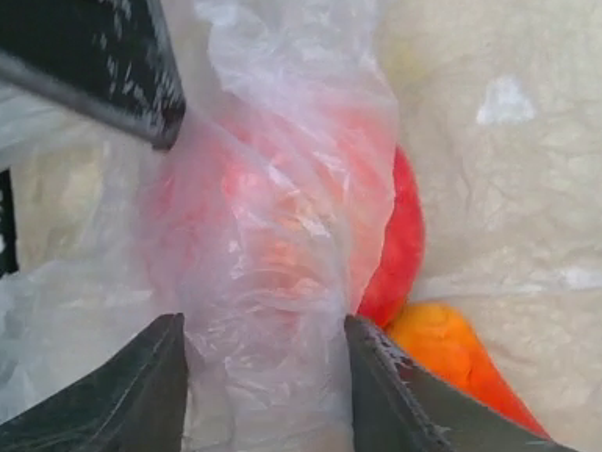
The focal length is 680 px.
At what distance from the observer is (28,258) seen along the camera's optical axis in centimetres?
24.9

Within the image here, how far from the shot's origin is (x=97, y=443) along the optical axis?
0.248 feet

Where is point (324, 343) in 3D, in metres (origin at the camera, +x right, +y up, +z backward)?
(0.005, -0.025, -0.147)

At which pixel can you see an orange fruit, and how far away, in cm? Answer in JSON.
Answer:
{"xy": [452, 347], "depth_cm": 19.7}

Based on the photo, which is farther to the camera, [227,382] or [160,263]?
[160,263]

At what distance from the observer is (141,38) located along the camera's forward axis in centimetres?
14.2

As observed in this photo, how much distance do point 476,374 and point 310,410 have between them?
70 millimetres

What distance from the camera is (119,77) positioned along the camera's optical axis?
14.0 centimetres

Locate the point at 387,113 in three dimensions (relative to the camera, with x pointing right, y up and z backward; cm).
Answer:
(2.3, 3.0, -18.2)

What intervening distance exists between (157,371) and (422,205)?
13.6cm

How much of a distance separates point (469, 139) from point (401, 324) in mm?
65

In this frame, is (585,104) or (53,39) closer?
(53,39)

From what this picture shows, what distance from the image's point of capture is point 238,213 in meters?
0.15

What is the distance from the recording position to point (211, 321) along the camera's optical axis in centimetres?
14.7

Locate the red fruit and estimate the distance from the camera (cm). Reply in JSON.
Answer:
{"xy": [390, 238], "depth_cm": 18.2}

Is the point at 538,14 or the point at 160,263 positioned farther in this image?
the point at 538,14

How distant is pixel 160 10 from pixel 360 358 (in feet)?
0.28

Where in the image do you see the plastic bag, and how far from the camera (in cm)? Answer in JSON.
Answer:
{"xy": [272, 19], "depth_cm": 18.7}

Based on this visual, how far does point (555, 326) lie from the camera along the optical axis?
21.4 centimetres

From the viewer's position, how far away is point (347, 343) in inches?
5.38
